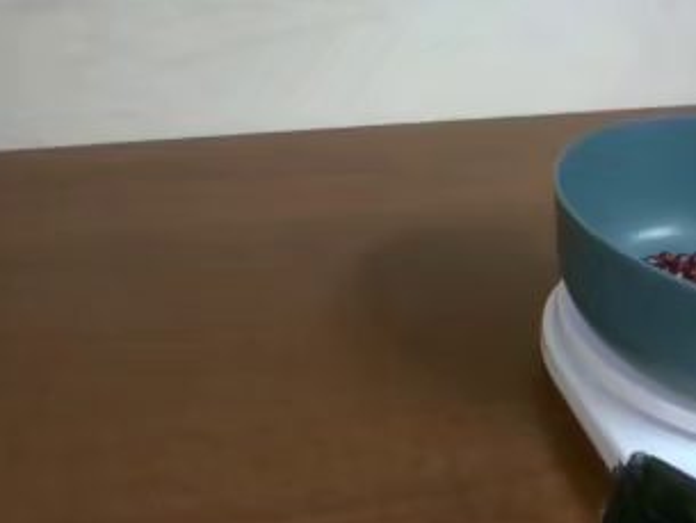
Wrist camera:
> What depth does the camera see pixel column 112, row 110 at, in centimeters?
The depth is 58.5 centimeters.
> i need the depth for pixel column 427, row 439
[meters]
Roughly 0.336 meters.
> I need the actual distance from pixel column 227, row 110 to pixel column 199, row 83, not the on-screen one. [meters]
Roughly 0.033 meters in a straight line.
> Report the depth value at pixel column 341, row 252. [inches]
It's 18.3 inches away.
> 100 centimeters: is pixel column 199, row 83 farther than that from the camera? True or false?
False
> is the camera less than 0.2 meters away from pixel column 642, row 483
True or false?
True
